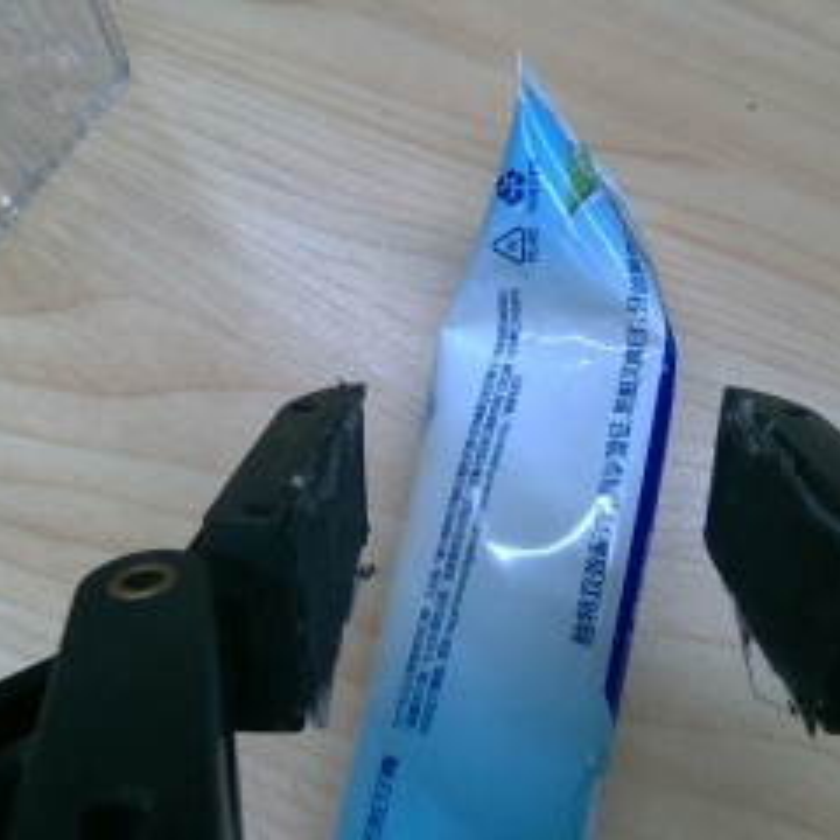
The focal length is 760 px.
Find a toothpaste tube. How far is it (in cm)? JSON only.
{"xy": [502, 652], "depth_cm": 11.7}
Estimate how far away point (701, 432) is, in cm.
16.8
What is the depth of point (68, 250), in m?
0.17
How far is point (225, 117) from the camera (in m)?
0.19
